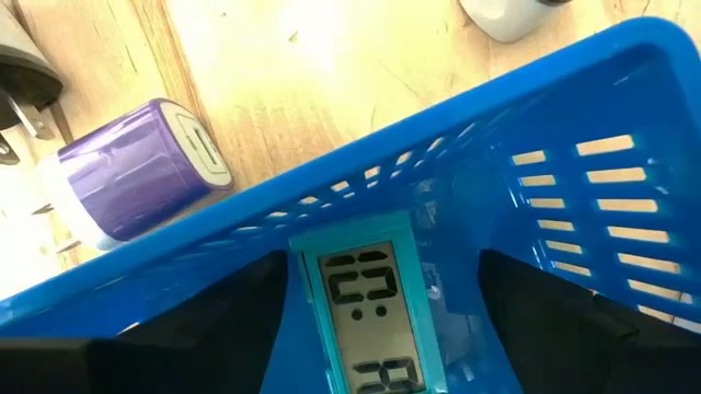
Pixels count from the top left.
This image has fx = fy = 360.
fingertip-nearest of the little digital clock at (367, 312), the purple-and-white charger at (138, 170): little digital clock
